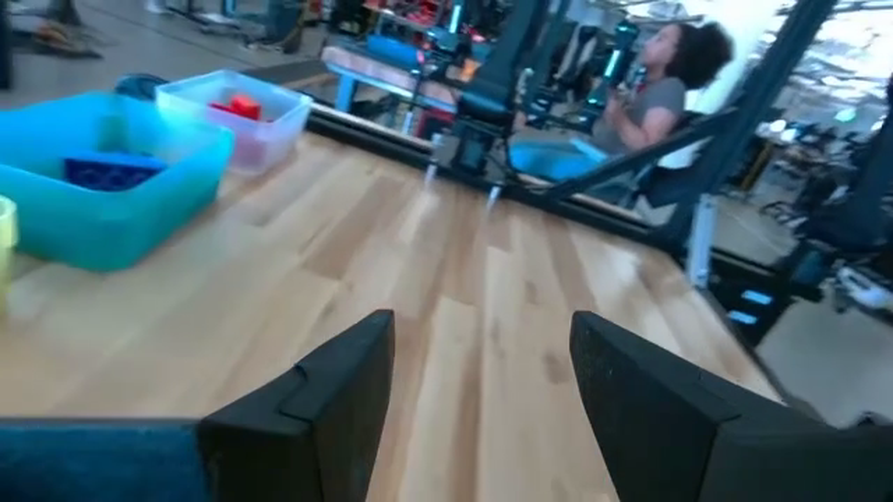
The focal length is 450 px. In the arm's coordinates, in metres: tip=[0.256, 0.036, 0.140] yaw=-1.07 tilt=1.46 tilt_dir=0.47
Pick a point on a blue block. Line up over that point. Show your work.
Blue block: pixel (106, 172)
Spot straight below the gripper: below the picture
Error right in the picture ≈ -0.249 m
Error up in the picture ≈ 0.238 m
Picture right, in the arm's axes = (cos(yaw), sin(yaw)) = (cos(-1.07), sin(-1.07)) = (0.480, -0.877)
Picture up, in the arm's axes = (-sin(yaw), cos(yaw)) = (0.877, 0.480)
Move = error right × picture right + error up × picture up = -0.249 × (0.480, -0.877) + 0.238 × (0.877, 0.480) = (0.089, 0.333) m
New position = tip + move = (0.256, 0.036) + (0.089, 0.333) = (0.345, 0.369) m
Length of the move = √(0.089² + 0.333²) = 0.345 m
Lined up before the move (within 0.02 m)? 0.345 ≥ 0.02, so no
